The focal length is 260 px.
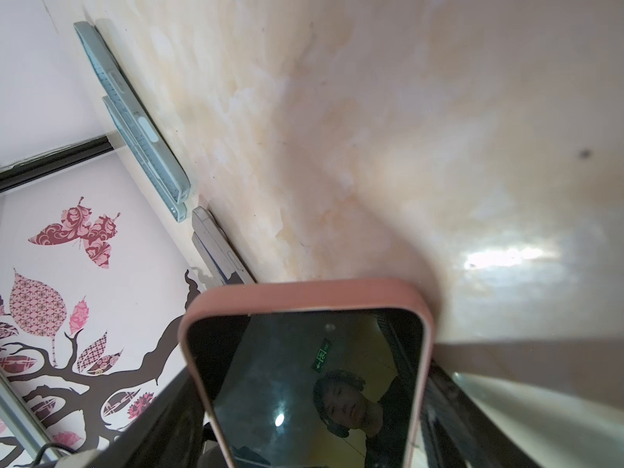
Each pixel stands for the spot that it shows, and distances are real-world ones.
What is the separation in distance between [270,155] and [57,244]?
846 mm

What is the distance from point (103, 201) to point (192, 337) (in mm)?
851

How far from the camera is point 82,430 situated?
0.638 metres

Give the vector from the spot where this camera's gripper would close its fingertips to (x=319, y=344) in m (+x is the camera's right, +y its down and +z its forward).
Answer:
(0.004, -0.015, -0.016)

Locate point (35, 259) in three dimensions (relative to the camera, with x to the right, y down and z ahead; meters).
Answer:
(-0.679, 0.058, 0.643)

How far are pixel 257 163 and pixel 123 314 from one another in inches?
31.18

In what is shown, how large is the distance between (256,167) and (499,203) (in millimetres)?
95

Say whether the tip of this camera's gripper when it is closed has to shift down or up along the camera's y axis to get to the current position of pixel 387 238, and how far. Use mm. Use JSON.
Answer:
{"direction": "up", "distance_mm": 45}

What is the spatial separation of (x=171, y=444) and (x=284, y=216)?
0.273 ft

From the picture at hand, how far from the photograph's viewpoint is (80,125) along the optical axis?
2.082 ft

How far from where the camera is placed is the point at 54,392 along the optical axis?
0.627 meters

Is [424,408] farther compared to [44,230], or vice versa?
[44,230]

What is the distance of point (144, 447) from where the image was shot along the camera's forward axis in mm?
62

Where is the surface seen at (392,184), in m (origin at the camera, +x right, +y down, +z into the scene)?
(0.021, -0.012, 0.067)

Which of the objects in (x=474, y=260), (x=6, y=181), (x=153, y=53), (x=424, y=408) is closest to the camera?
(x=474, y=260)

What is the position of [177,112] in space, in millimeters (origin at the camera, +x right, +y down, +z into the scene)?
(-84, -72, 161)

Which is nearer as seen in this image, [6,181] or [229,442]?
[229,442]

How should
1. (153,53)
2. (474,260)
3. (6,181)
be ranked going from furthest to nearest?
1. (6,181)
2. (153,53)
3. (474,260)

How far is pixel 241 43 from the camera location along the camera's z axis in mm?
82

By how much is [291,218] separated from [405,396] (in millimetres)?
75

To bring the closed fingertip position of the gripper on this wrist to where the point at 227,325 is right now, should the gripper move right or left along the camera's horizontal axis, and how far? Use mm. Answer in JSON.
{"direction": "left", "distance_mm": 23}

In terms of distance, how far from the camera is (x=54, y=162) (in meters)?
0.664

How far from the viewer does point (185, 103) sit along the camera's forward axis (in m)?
0.145

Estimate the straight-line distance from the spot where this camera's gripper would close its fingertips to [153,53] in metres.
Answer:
0.171

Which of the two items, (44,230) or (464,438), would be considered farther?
(44,230)

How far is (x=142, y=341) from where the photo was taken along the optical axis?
0.716 m

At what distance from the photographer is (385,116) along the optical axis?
0.058 m
